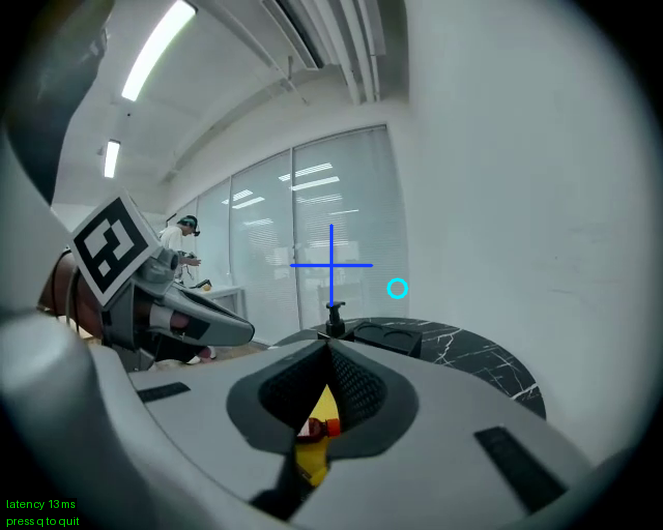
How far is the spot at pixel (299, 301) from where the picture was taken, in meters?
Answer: 1.64
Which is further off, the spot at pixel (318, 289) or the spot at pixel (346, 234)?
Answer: spot at pixel (346, 234)
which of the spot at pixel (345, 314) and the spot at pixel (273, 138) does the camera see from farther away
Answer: spot at pixel (273, 138)
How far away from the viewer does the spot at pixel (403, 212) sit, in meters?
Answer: 1.28
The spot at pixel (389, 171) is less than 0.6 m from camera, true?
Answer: No
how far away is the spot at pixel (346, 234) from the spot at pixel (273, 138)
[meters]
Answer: 1.66
